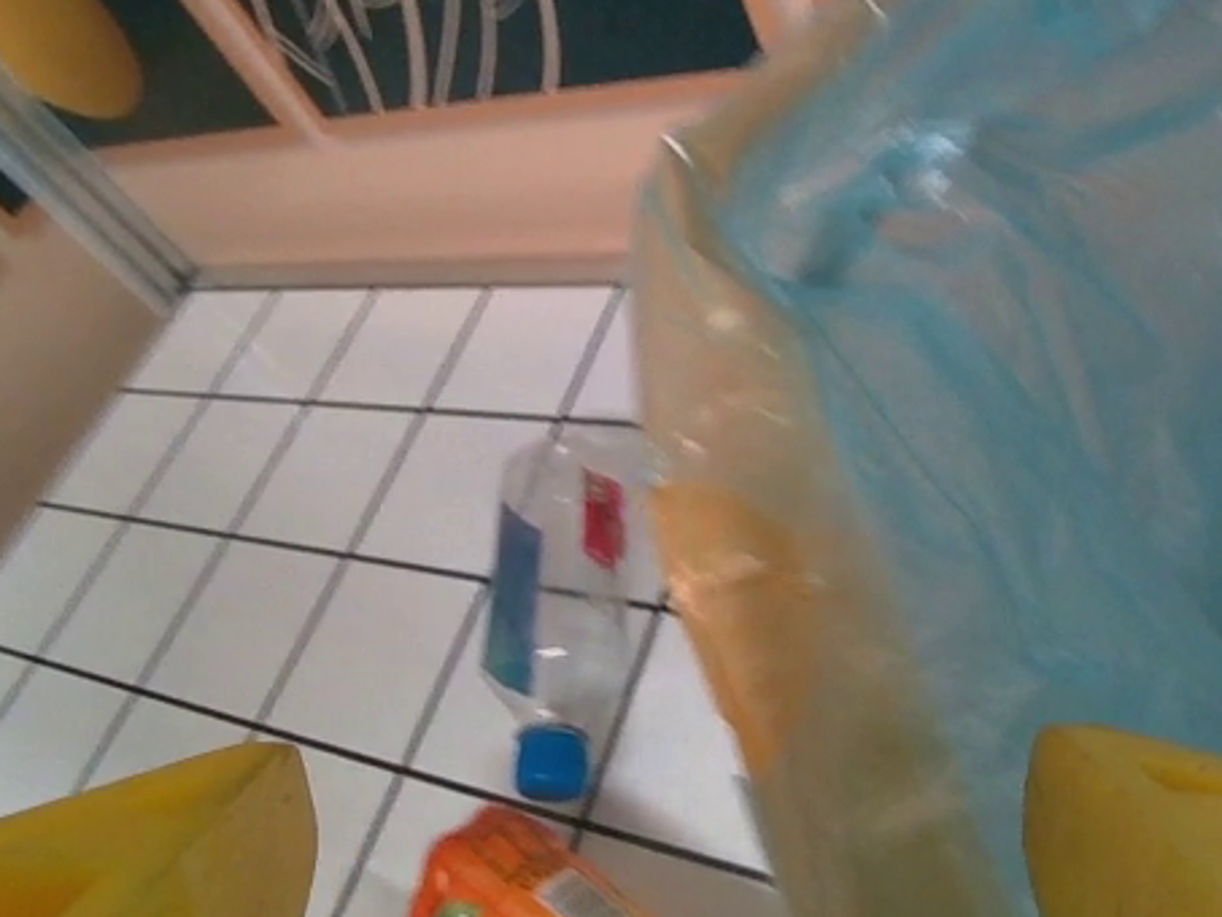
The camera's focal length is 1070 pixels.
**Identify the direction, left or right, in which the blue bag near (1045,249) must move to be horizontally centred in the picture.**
Left.

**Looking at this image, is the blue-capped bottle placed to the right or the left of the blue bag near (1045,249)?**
Left.

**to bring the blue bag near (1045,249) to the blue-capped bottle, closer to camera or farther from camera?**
Farther.

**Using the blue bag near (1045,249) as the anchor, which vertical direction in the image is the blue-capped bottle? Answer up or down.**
Down.

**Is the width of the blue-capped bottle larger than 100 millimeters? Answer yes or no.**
No.

